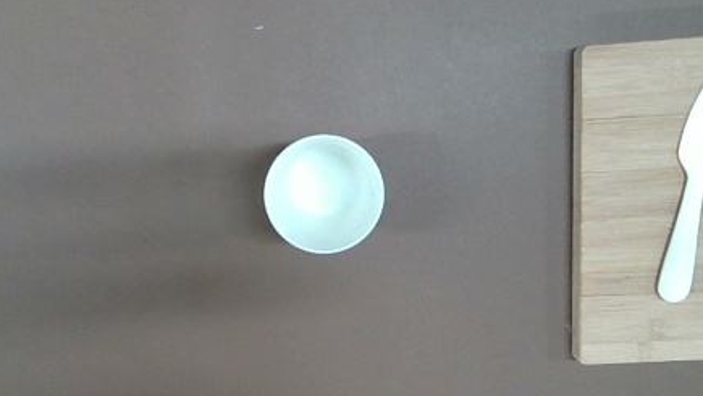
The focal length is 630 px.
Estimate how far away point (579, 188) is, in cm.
45.5
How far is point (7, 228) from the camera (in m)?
0.496
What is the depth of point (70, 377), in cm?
51.3
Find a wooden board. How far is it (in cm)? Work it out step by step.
Pixel: (637, 91)
Endpoints: (682, 39), (682, 359)
Size in pixels = 359 − 39 = 320 px
Real size ≈ 23.5 cm
Distance from the camera = focal length × real size / size in pixels = 630 × 23.5 / 320 = 46.3 cm
